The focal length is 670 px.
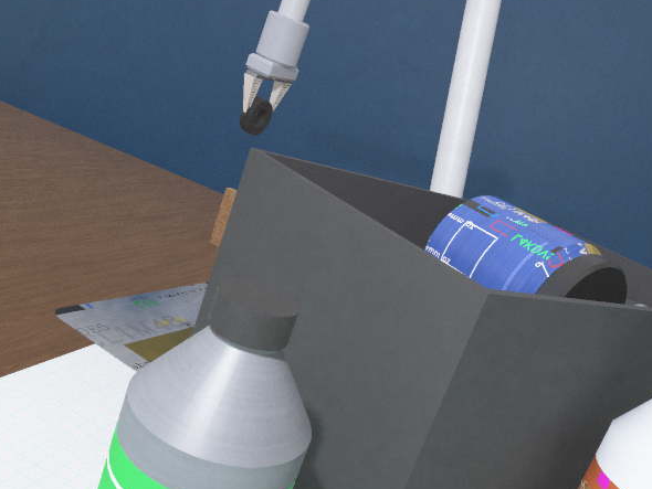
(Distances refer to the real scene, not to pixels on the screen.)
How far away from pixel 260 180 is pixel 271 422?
196 millimetres

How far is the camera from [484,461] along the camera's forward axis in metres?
0.31

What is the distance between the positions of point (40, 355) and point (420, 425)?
5.277 feet

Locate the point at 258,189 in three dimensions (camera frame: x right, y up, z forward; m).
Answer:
(-0.040, 0.033, 0.393)

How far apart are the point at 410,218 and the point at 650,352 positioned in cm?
19.5

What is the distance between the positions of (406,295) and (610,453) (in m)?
0.12

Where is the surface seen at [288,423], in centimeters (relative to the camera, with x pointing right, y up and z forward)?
(-1.3, -6.2, 23.0)

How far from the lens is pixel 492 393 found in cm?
28.6

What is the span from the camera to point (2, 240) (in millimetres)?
2279

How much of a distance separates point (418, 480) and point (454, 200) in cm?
27.7

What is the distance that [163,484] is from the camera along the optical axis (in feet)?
0.71

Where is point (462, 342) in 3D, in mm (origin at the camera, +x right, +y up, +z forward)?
(54, -39, 263)

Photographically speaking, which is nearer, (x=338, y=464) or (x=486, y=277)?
(x=338, y=464)

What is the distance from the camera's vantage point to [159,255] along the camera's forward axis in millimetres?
2655

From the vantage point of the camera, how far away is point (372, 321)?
0.30 m

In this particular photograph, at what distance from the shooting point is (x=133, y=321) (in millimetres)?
517

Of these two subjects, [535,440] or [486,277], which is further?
[486,277]

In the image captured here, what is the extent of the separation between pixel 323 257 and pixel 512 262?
11.2cm

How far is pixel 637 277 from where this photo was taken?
0.51 metres

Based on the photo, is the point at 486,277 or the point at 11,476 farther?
the point at 486,277

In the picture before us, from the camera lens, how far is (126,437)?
22.4cm
